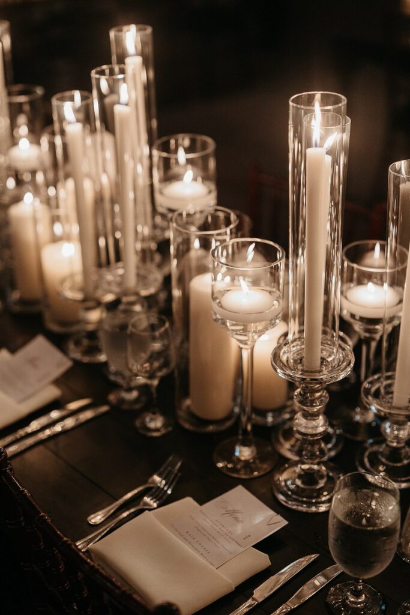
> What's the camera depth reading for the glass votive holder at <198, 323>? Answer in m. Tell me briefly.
About 1.53 m.
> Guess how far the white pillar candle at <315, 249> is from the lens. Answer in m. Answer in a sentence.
The white pillar candle at <315, 249> sits about 1.32 m away.
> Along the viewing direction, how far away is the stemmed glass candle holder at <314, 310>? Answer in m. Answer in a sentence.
The depth is 1.35 m.
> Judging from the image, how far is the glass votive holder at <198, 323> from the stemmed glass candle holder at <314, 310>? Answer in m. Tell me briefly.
Best guess: 0.22 m.
